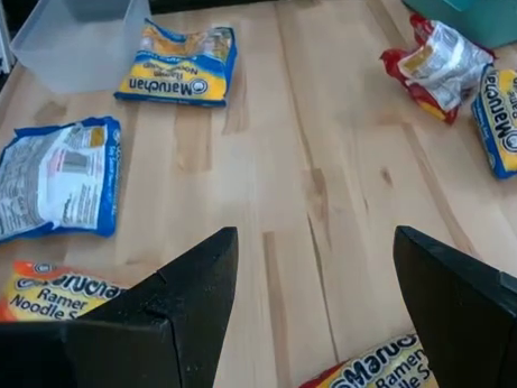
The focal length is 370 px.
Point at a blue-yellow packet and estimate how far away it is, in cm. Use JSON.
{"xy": [182, 70], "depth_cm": 41.9}
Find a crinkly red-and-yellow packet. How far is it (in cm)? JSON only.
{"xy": [52, 293], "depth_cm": 26.6}
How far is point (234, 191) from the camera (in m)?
0.358
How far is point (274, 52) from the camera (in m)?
0.492
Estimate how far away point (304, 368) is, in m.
0.262
